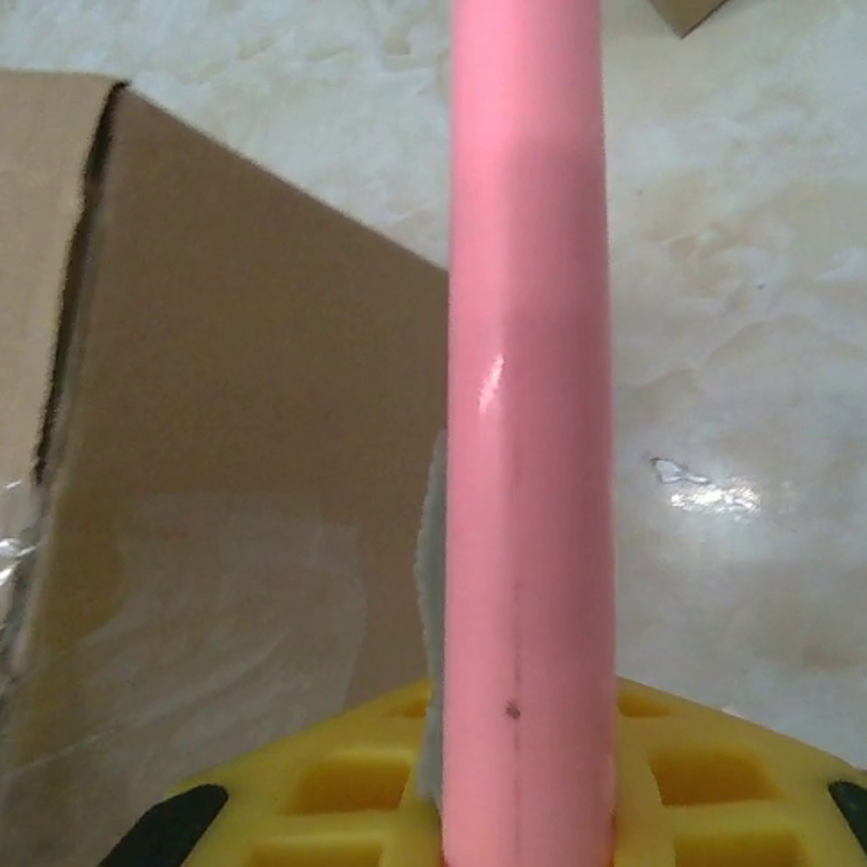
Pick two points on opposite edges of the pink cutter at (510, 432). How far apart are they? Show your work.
True size ≈ 1.2 cm
Opposite edges: (449, 432), (611, 434)
Size in pixels = √((611 - 449)² + (434 - 432)²) = 162 px
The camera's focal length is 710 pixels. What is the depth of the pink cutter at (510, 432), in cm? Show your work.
Distance = focal length · true size / size in pixels = 710 · 1.2 / 162 = 5.3 cm
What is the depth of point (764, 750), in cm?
7.0
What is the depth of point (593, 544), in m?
0.051
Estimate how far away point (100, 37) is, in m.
0.335
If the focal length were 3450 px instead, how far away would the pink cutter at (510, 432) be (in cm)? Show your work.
Distance = focal length · true size / size in pixels = 3450 · 1.2 / 162 = 25.6 cm
